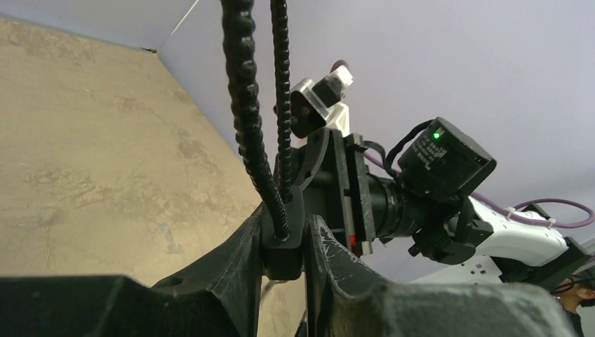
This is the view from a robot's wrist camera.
How far is the spot at pixel column 245, row 229 from me, looking through this camera?
[A] 0.062 metres [B] 0.121 metres
B

Between the spot at pixel column 448, row 18 and the spot at pixel column 292, row 246, how far is it?
[A] 1.308 metres [B] 0.685 metres
B

If you measured straight from the spot at pixel column 139, row 17 to the spot at pixel column 495, row 116 with a ruler, what would you get?
[A] 0.570 metres [B] 0.395 metres [C] 1.182 metres [D] 0.821 metres
D

From the spot at pixel column 245, row 229, how far is the spot at pixel column 212, row 23?
[A] 0.791 metres [B] 0.452 metres
A

Find the depth of the spot at pixel column 557, row 156.
[A] 0.621 metres [B] 0.325 metres
A

Checking: how far is the spot at pixel column 212, row 23 from my camera right now?
[A] 0.480 metres [B] 0.769 metres [C] 1.232 metres [D] 1.975 metres
B

Depth reading at the spot at pixel column 139, row 17?
[A] 4.838 metres [B] 0.687 metres [C] 2.524 metres [D] 1.317 metres
B

